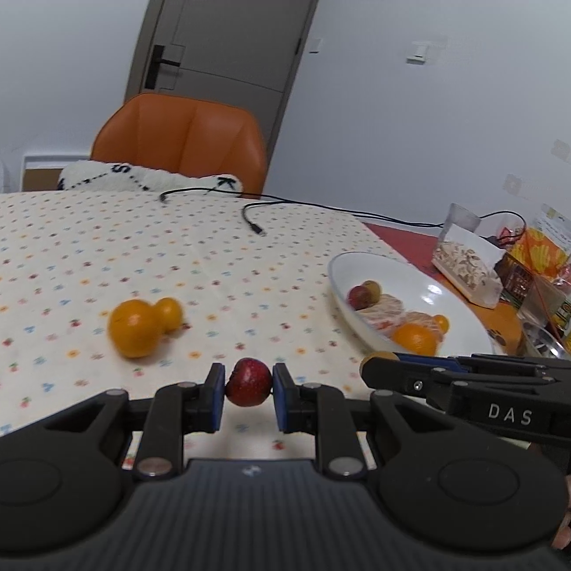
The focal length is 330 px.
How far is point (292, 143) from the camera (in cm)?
162.5
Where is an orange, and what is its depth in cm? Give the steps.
Pixel: (135, 328)
Endpoints: (123, 302), (149, 354)
Span in pixels = sqrt((149 - 123)**2 + (354 - 302)**2) = 58 px
True span ~ 3.8 cm
Distance = focal length * true span / span in pixels = 330 * 3.8 / 58 = 21.6 cm
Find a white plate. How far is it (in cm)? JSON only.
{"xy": [399, 280], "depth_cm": 38.5}
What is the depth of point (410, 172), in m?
1.01
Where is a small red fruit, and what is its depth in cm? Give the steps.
Pixel: (248, 387)
Endpoints: (240, 406), (260, 361)
Span in pixels = sqrt((260 - 240)**2 + (406 - 361)**2) = 49 px
True span ~ 2.2 cm
Distance = focal length * true span / span in pixels = 330 * 2.2 / 49 = 14.8 cm
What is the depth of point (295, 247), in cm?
43.5
